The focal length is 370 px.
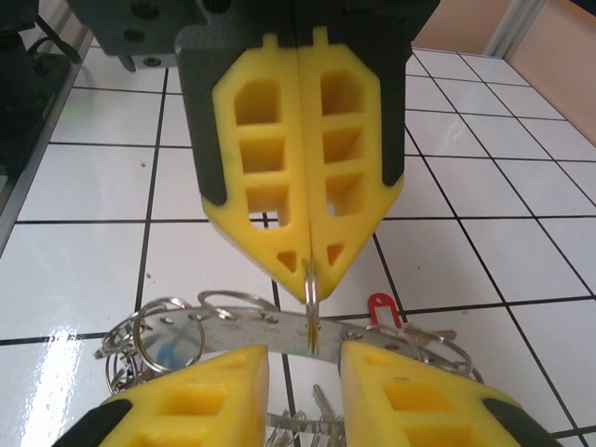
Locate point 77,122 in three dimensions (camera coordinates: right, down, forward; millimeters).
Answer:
(-225, -107, 373)

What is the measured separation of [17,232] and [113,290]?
94mm

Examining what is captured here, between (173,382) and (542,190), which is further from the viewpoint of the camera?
(542,190)

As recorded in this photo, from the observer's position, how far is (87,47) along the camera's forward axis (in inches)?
18.42

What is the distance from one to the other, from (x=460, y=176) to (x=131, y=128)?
36.9 centimetres

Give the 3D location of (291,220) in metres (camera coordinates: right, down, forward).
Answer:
(-0.001, -0.002, 0.090)

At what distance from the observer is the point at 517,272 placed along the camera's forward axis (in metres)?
0.34

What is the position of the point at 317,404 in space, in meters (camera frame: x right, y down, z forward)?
(0.013, 0.115, 0.238)

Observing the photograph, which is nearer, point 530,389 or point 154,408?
point 154,408

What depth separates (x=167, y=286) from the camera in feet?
0.90

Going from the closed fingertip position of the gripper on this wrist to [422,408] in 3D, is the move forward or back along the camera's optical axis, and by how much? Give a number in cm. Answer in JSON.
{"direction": "back", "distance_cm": 2.1}

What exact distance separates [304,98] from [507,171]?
17.78 inches

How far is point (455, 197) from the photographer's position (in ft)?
1.31

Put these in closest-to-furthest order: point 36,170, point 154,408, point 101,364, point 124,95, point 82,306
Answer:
point 154,408 → point 101,364 → point 82,306 → point 36,170 → point 124,95

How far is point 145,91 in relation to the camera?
42.8 cm

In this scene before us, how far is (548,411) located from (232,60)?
317 millimetres

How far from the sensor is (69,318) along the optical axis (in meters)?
0.25

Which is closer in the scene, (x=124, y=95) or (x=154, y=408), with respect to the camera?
(x=154, y=408)

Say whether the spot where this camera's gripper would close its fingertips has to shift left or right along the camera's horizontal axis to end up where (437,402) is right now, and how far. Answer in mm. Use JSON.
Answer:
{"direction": "right", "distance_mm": 24}

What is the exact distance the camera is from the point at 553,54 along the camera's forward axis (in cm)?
64.5

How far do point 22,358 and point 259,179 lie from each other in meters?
0.23

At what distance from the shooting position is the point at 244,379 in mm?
71

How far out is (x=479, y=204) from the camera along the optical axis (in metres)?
0.40

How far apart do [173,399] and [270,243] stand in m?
0.04

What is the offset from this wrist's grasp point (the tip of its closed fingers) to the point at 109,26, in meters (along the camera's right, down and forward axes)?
(-0.051, -0.086, 0.001)

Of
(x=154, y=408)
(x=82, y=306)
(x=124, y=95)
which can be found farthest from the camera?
(x=124, y=95)

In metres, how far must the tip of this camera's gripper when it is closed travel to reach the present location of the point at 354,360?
0.02
